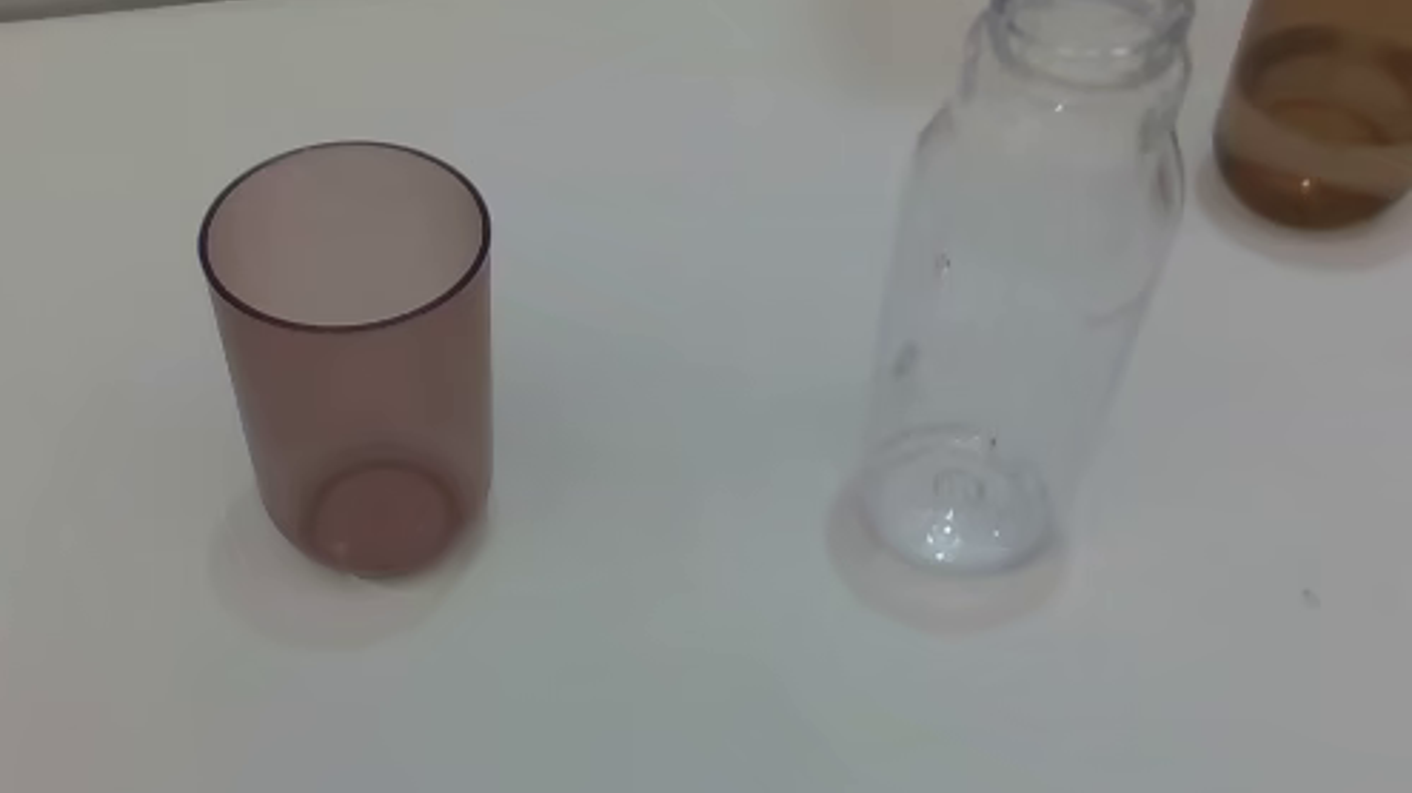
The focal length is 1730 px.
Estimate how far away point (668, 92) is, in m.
0.58
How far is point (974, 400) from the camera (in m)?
0.42
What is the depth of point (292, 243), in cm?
41.4
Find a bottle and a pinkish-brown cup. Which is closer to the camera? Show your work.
Bottle: at (1313, 129), depth ≈ 50.0 cm
Pinkish-brown cup: at (343, 255), depth ≈ 42.0 cm
Compare the depths: 42.0 < 50.0
Closer: pinkish-brown cup
